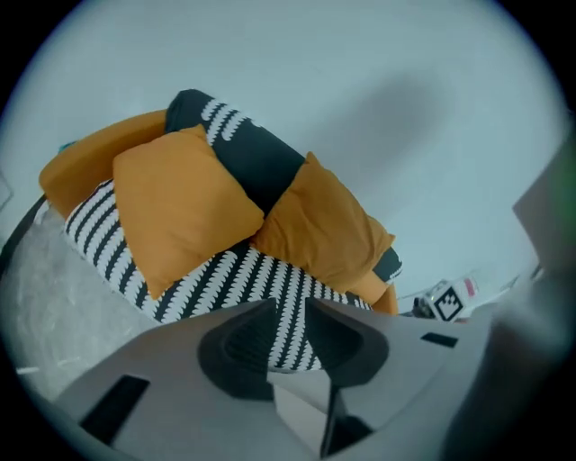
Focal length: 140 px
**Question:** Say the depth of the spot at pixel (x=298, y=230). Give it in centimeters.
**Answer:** 46.5 cm.

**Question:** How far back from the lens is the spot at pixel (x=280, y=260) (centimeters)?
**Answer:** 52.3 cm.

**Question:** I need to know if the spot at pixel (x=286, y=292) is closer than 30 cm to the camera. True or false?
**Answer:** False.

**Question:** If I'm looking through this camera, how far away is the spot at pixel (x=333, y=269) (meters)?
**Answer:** 0.534 m.

